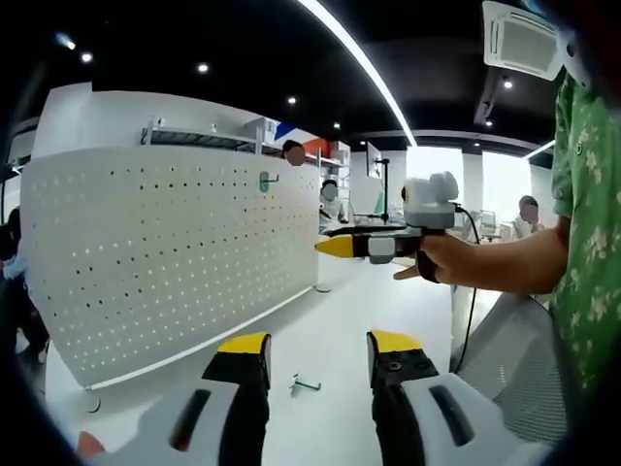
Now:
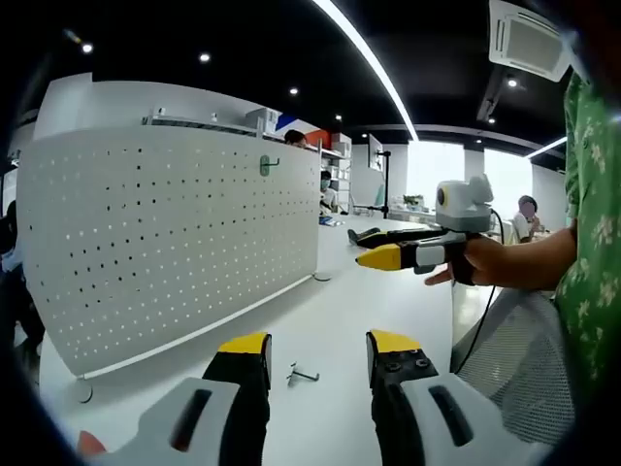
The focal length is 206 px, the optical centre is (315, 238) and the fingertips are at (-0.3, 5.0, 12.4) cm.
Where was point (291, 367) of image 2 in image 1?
[294, 377]
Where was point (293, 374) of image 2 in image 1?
[296, 384]
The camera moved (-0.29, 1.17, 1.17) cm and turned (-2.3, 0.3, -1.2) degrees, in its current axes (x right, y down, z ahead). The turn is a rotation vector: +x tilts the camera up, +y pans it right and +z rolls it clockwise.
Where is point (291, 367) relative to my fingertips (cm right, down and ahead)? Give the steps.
Same point in image 1: (294, 377)
Lens distortion: too large to triangulate
Depth ≈ 27.7 cm
Right of the camera ≈ -3.8 cm
Down from the camera ≈ 20.4 cm
From the fingertips = (right, down, depth) - fingertips = (-3.8, 20.4, 27.7) - (-0.3, 5.0, 12.4) = (-3.5, 15.4, 15.3) cm
If I closed now, would that point be between the fingertips? no
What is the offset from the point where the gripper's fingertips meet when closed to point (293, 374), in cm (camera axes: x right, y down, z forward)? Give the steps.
Same point in image 1: (296, 384)
Lens distortion: too large to triangulate
Depth ≈ 26.4 cm
Right of the camera ≈ -3.4 cm
Down from the camera ≈ 20.9 cm
From the fingertips = (right, down, depth) - fingertips = (-3.4, 20.9, 26.4) - (-0.3, 5.0, 12.4) = (-3.1, 15.9, 14.0) cm
If I closed now, would that point be between the fingertips? no
